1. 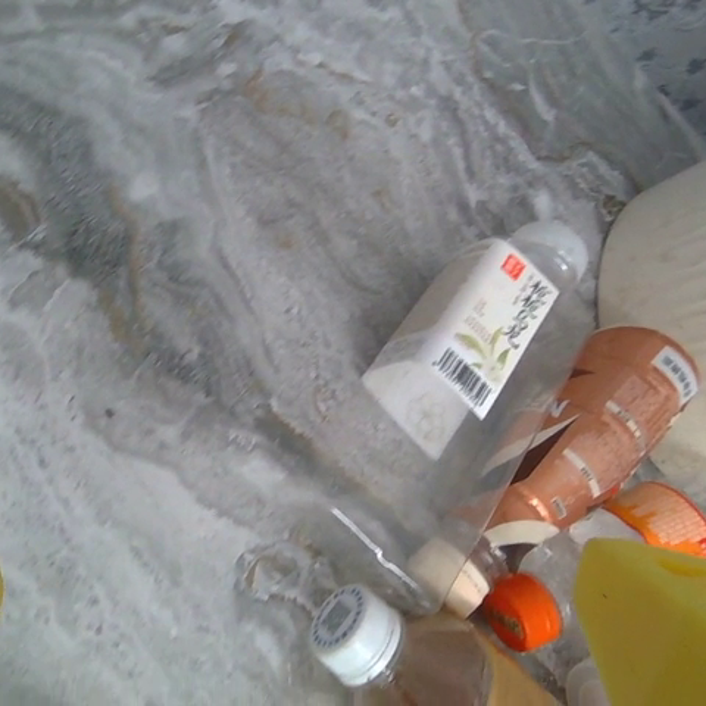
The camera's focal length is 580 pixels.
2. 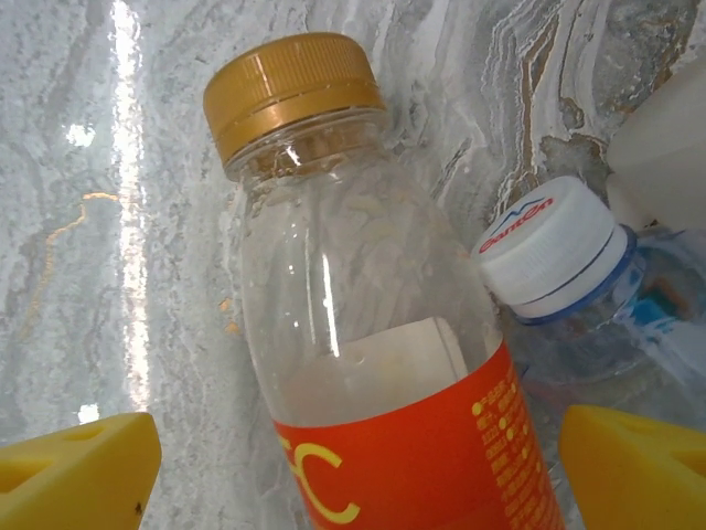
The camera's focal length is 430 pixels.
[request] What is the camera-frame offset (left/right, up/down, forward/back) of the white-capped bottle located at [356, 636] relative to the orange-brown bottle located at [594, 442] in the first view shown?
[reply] 11.0 cm to the left; 5.8 cm down; 5.3 cm back
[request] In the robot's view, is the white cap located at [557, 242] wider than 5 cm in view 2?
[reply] No
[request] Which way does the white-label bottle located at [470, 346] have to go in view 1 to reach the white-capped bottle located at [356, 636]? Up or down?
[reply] Down
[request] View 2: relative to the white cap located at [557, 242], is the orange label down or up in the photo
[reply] Down
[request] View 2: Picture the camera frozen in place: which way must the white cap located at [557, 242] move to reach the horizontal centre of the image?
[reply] Left
